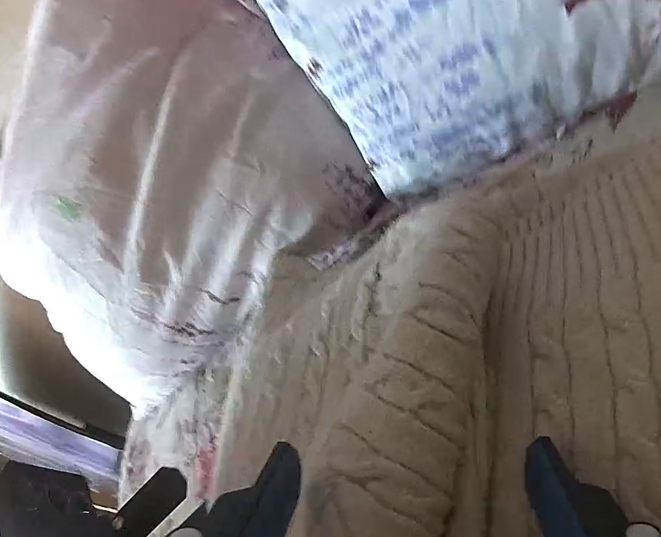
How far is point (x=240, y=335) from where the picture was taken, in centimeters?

Roughly 41.2 centimeters

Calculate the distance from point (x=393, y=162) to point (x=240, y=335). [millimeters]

Roughly 239 millimeters

